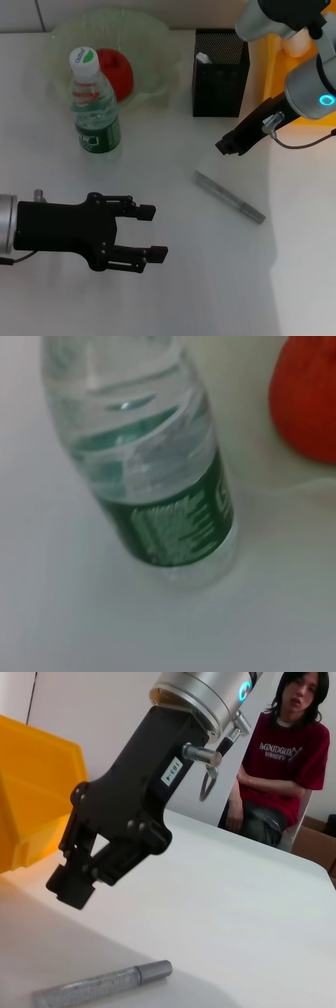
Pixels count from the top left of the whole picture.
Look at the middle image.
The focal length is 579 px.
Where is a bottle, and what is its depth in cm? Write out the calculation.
Pixel: (167, 490)
Opposite edges: (77, 471), (216, 438)
Apparent size = sqrt((216 - 77)^2 + (471 - 438)^2) = 143 px
Real size ≈ 5.7 cm
Distance = focal length * real size / apparent size = 579 * 5.7 / 143 = 23.1 cm
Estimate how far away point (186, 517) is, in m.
0.25
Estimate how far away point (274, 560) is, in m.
0.30
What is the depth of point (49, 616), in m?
0.30
